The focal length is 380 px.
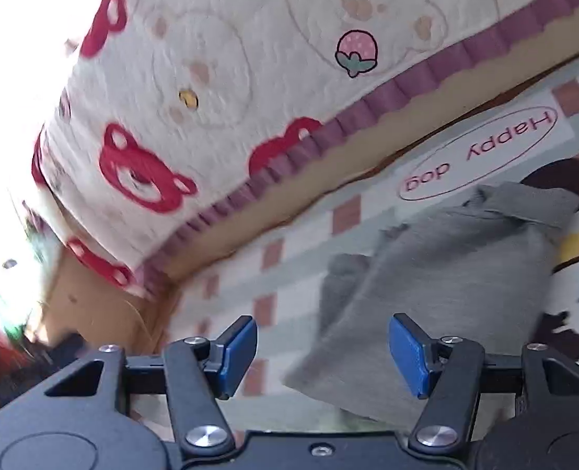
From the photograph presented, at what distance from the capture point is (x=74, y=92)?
68.3 centimetres

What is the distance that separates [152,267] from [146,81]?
0.551 m

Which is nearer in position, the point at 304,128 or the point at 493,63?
the point at 493,63

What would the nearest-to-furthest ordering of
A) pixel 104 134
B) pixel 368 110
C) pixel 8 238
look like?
pixel 368 110
pixel 104 134
pixel 8 238

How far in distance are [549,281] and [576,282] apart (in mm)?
30

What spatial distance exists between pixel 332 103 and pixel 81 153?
0.590m

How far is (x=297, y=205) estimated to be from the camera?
797 millimetres

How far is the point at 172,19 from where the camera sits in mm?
518

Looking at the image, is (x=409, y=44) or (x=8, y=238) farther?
(x=8, y=238)

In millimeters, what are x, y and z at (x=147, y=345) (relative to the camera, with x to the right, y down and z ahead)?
(-450, 344, 1135)

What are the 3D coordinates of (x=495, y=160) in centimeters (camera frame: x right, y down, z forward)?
(27.0, -9.9, 45.8)

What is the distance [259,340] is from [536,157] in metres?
0.547

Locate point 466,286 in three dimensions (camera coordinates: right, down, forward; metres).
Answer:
(0.163, 0.048, 0.334)

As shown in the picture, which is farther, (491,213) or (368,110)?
(368,110)

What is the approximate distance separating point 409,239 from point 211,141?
0.438 m

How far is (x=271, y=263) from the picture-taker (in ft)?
2.610

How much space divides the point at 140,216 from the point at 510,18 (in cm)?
87.3

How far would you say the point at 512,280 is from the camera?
30.9cm

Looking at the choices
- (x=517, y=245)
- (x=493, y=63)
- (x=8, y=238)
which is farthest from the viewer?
(x=8, y=238)

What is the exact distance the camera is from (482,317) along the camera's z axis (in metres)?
0.307

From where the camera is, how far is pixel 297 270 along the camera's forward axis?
709mm

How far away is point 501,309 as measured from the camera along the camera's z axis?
0.302 metres

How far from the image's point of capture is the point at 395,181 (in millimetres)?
606
